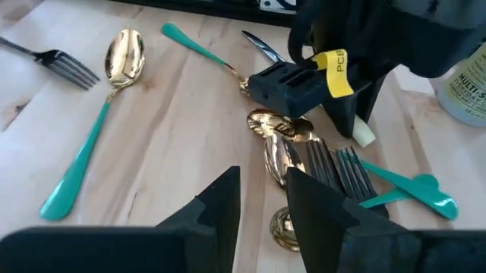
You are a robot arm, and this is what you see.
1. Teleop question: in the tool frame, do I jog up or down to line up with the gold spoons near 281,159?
down
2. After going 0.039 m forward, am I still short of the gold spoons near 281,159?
yes
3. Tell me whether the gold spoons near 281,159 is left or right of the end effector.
right
